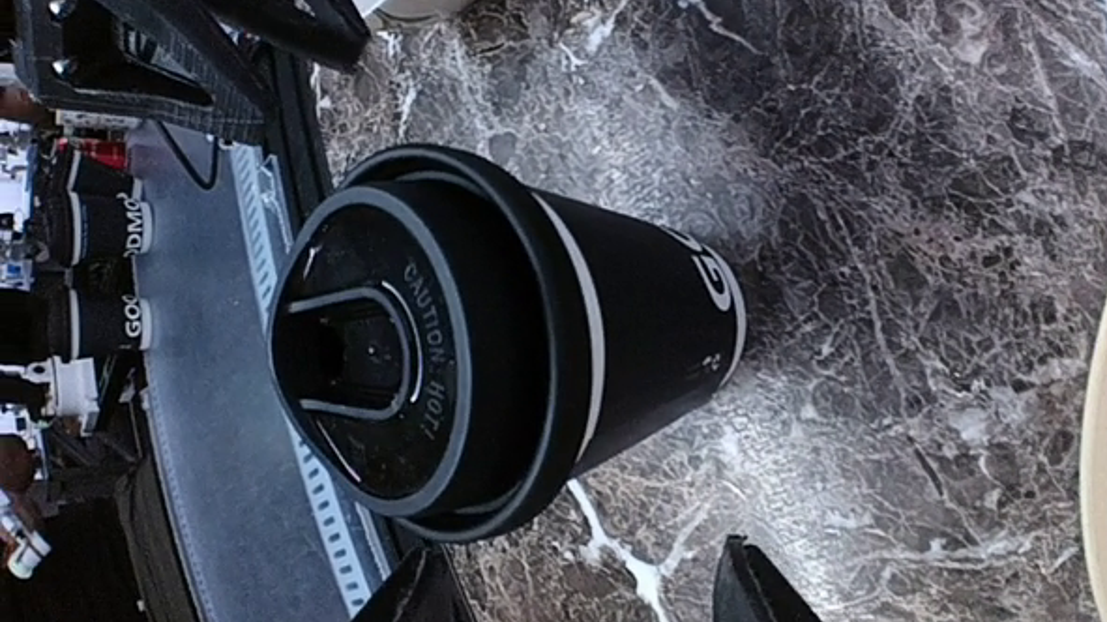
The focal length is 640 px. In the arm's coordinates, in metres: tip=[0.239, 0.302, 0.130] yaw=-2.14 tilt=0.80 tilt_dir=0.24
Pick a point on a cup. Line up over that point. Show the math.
Cup: pixel (484, 334)
Spot straight below the gripper: (584, 577)
Gap right in the image ~ -0.019 m
Gap up in the image ~ 0.039 m
Image right, in the arm's axes = (cos(yaw), sin(yaw)) = (cos(-2.14), sin(-2.14)) = (-0.539, -0.842)
Image up, in the arm's axes = (-sin(yaw), cos(yaw)) = (0.842, -0.539)
Move = gap right * image right + gap up * image up = -0.019 * (-0.539, -0.842) + 0.039 * (0.842, -0.539) = (0.043, -0.005) m
Goal = tip + move = (0.239, 0.302) + (0.043, -0.005) = (0.282, 0.297) m
Length of the move = sqrt(0.043**2 + (-0.005)**2) = 0.043 m
Already lined up (within 0.02 m)? 0.043 >= 0.02, so no
